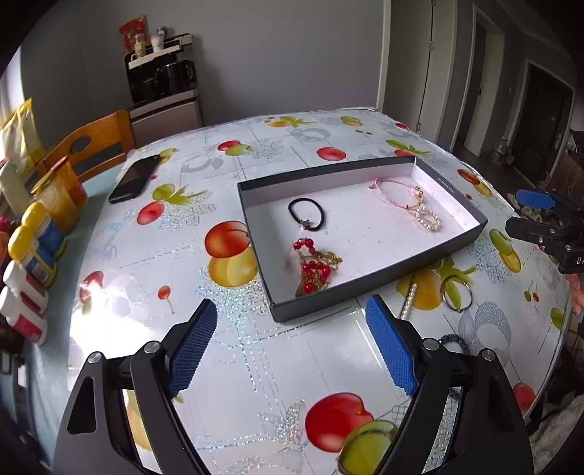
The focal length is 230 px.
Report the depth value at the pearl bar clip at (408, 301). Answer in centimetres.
19.5 centimetres.

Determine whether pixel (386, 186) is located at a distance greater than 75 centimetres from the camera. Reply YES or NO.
NO.

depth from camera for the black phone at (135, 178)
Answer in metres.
0.367 metres.

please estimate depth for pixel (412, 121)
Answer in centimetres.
196.9 centimetres.

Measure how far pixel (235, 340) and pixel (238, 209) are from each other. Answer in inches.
6.9 inches.

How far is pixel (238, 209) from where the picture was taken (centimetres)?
29.7 centimetres.

